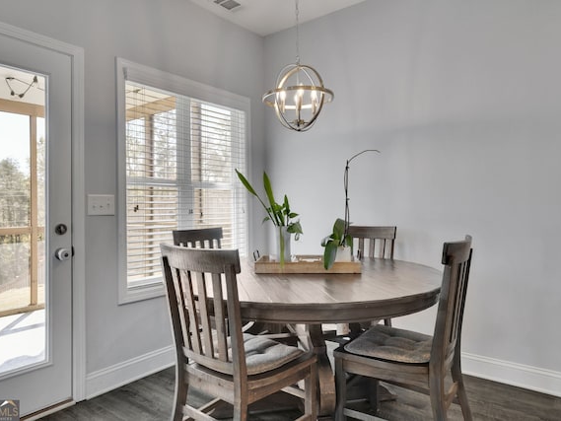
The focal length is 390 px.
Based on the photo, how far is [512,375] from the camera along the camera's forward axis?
2.60 m

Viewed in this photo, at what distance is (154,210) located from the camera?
2890 millimetres

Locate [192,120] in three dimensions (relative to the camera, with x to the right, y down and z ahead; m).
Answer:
(-0.73, -0.74, 3.19)

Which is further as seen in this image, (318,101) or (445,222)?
(445,222)

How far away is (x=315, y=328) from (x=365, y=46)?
2.41 metres

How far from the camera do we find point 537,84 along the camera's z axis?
8.29ft

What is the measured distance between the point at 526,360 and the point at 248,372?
2.03 m

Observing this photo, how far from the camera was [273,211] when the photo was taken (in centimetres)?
202

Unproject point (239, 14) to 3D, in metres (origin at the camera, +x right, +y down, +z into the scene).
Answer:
(-0.37, -1.73, 3.40)

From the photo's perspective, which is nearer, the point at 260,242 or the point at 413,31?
the point at 413,31

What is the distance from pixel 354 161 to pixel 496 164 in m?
1.06

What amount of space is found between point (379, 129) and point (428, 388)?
206 cm

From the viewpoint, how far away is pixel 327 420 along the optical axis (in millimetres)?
2047

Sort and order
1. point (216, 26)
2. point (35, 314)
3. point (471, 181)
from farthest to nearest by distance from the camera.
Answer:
point (216, 26)
point (471, 181)
point (35, 314)

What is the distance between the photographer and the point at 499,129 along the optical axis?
8.73 feet

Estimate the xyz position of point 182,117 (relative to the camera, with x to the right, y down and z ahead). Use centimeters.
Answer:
(-79, -74, 309)

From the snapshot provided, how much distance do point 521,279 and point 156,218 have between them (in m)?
2.58

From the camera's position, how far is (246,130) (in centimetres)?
373

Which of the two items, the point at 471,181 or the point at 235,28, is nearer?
the point at 471,181

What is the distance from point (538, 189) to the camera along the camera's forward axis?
2.52 meters

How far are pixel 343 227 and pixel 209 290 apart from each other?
30.3 inches

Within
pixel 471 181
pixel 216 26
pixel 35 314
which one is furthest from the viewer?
pixel 216 26

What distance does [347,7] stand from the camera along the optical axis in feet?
10.9
